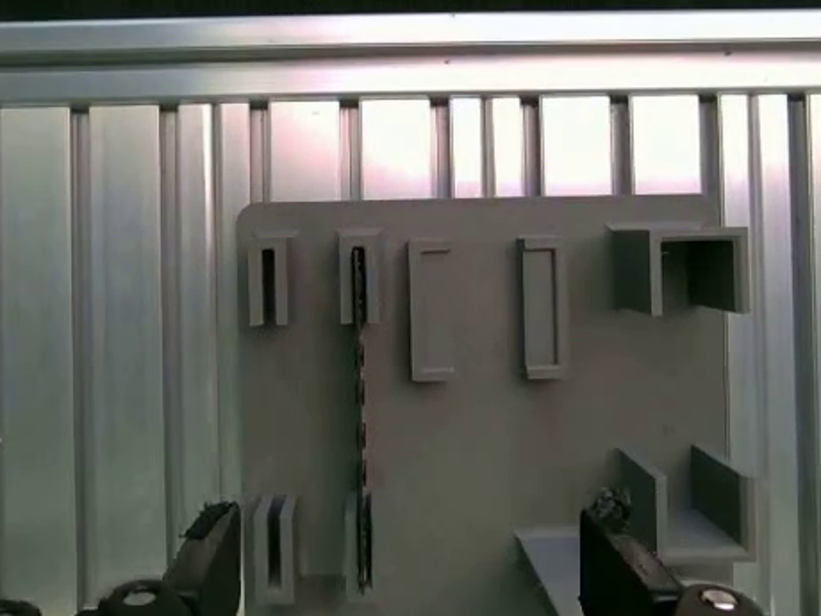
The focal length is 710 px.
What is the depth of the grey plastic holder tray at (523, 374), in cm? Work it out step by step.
Actual size ≈ 20.7 cm
Edge pixels: (243, 422), (725, 413)
Size in the image = √((725 − 243)² + (422 − 413)²) = 482 px
Depth = focal length × actual size ÷ size in the image = 710 × 20.7 ÷ 482 = 30.5 cm
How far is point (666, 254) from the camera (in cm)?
30.1
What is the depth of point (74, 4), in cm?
113.2
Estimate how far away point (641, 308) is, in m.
0.28
